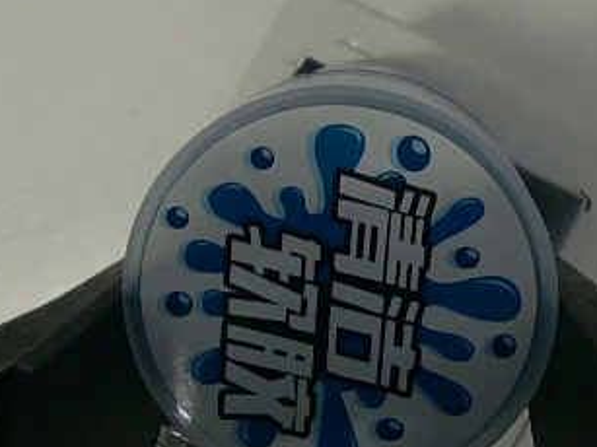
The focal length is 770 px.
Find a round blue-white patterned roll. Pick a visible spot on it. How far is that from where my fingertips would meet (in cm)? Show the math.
Where the fingertips would meet: pixel (346, 259), depth ≈ 14.9 cm
Round blue-white patterned roll: pixel (341, 292), depth ≈ 10.6 cm
Forward = object depth - fingertip depth = 10.6 - 14.9 = -4.3 cm
Right of the fingertips ≈ 0.1 cm
Down from the fingertips ≈ -0.1 cm
Total distance = √(forward² + right² + down²) = √((-4.3)² + 0.1² + (-0.1)²) = 4.3 cm
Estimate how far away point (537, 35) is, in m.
0.30
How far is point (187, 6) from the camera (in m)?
0.32
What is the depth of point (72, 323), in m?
0.10
